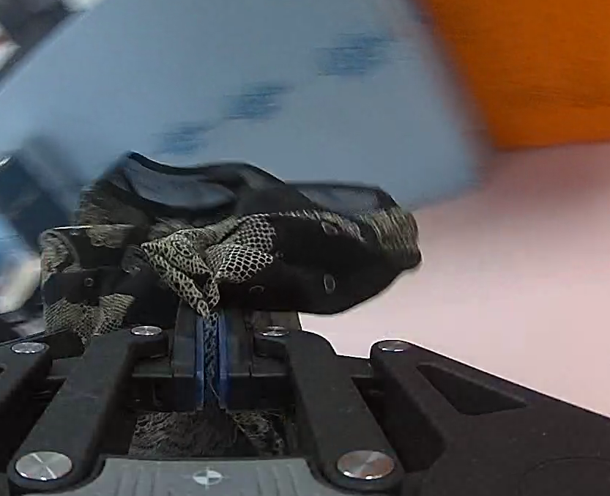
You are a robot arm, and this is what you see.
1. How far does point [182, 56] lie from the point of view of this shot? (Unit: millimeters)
422 mm from the camera.
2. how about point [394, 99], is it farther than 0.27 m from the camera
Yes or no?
yes
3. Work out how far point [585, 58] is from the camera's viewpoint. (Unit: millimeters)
It's about 324 mm away.
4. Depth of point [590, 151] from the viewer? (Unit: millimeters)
About 373 mm.
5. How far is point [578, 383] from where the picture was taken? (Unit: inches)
Point [578, 383] sits about 10.4 in away.
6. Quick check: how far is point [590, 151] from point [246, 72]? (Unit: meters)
Around 0.278 m.
